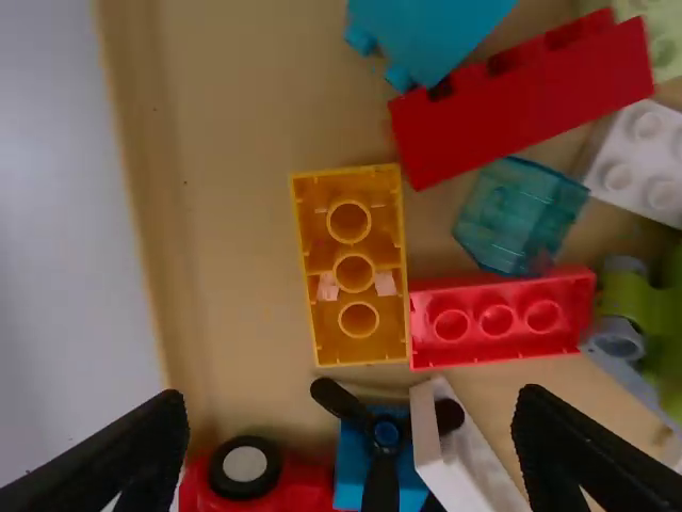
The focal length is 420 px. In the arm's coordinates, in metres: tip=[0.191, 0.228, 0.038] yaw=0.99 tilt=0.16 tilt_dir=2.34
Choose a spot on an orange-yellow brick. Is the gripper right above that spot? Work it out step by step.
Orange-yellow brick: pixel (389, 257)
Going straight down, the gripper lands at: (346, 317)
Offset right in the picture: about 0.014 m
Offset up in the picture: about 0.021 m
Picture right, in the arm's axes = (cos(yaw), sin(yaw)) = (cos(0.99), sin(0.99)) = (0.549, 0.836)
Picture up, in the arm's axes = (-sin(yaw), cos(yaw)) = (-0.836, 0.549)
Move = offset right * picture right + offset up * picture up = 0.014 * (0.549, 0.836) + 0.021 * (-0.836, 0.549) = (-0.010, 0.023) m
Goal = tip + move = (0.191, 0.228) + (-0.010, 0.023) = (0.181, 0.251) m
Length of the move = sqrt((-0.010)^2 + 0.023^2) = 0.025 m
Lined up (within 0.02 m)? 0.025 >= 0.02, so no
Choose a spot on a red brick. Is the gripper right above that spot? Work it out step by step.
Red brick: pixel (501, 321)
Going straight down, the gripper lands at: (346, 317)
Offset right in the picture: about 0.057 m
Offset up in the picture: about -0.006 m
Picture right, in the arm's axes = (cos(yaw), sin(yaw)) = (cos(0.99), sin(0.99)) = (0.549, 0.836)
Picture up, in the arm's axes = (-sin(yaw), cos(yaw)) = (-0.836, 0.549)
Move = offset right * picture right + offset up * picture up = 0.057 * (0.549, 0.836) + (-0.006) * (-0.836, 0.549) = (0.036, 0.044) m
Goal = tip + move = (0.191, 0.228) + (0.036, 0.044) = (0.227, 0.272) m
Length of the move = sqrt(0.036^2 + 0.044^2) = 0.057 m
Lined up (within 0.02 m)? 0.057 >= 0.02, so no
